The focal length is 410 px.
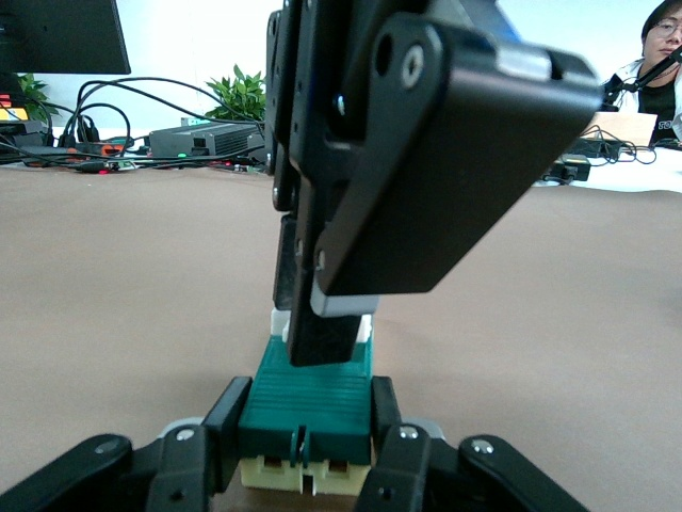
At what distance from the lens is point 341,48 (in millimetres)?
103

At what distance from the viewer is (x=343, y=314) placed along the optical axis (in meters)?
0.124

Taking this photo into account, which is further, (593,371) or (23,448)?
(593,371)

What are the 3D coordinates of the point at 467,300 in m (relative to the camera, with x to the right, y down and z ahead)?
(0.083, 0.026, 0.276)

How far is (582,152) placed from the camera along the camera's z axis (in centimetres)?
96.3

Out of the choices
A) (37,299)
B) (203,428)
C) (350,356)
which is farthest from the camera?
(37,299)

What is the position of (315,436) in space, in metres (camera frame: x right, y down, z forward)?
(-0.009, 0.054, 0.127)

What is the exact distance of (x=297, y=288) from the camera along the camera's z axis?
0.433 feet

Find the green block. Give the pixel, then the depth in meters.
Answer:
(307, 394), 0.143 meters

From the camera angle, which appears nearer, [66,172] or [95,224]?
[95,224]

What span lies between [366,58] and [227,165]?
600 millimetres

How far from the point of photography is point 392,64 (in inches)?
3.08

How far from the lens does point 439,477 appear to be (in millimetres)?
106

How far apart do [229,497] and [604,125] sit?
1.260 metres

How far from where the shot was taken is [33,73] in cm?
76.0

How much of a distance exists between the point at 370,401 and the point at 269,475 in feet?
0.133

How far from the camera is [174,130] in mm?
725

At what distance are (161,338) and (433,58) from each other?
0.690 ft
